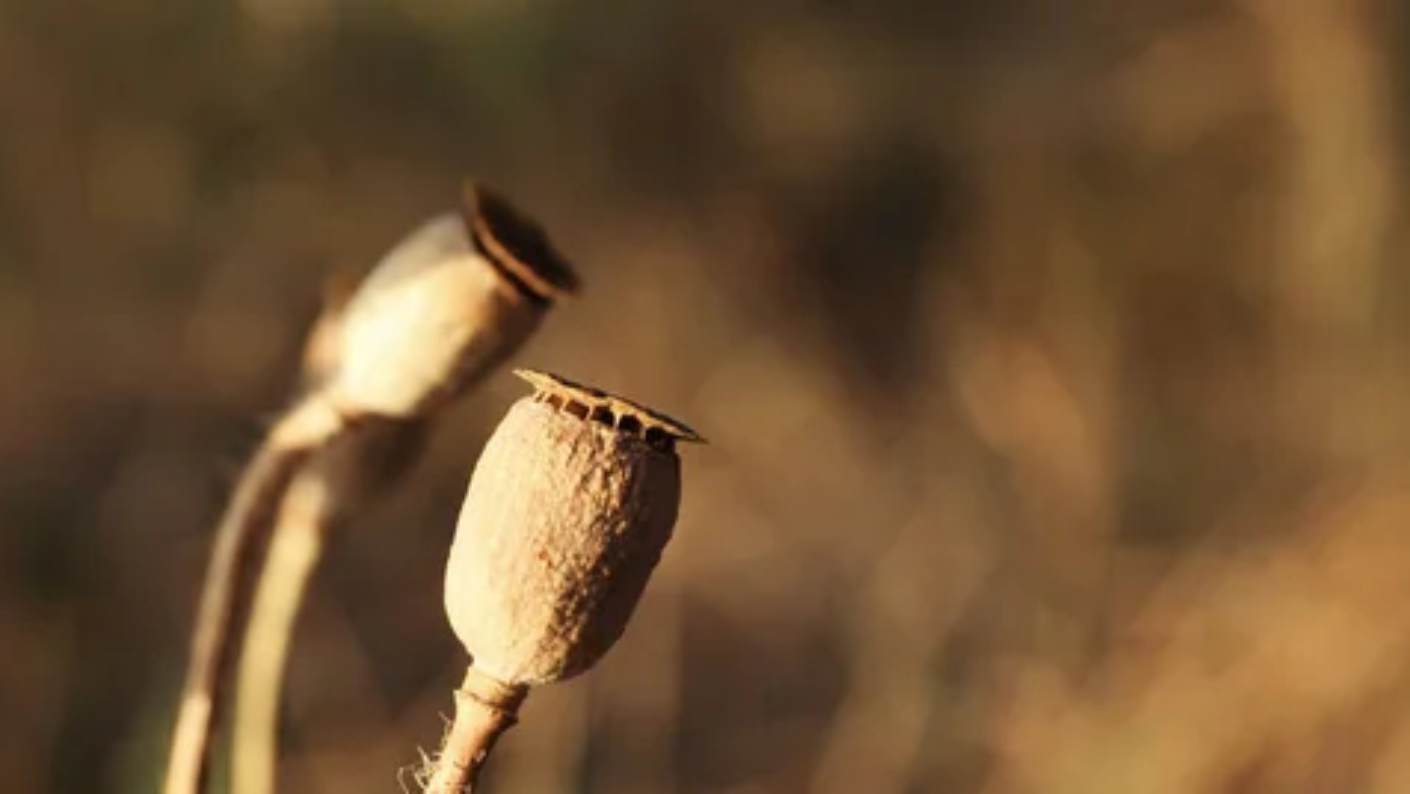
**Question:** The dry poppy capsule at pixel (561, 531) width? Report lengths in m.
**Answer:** 0.01 metres.

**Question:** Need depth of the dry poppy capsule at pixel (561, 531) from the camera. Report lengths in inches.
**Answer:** 6 inches.

